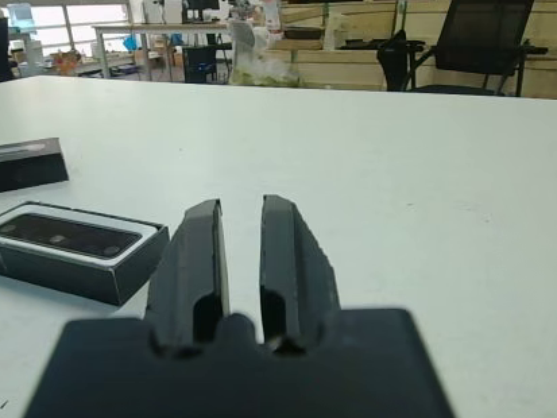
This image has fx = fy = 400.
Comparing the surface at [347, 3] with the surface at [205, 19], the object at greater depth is the surface at [205, 19].
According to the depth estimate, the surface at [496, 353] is 6.5 inches from the camera.
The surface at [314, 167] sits 14.3 inches from the camera.
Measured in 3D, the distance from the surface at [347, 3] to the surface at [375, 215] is 106.3 inches.
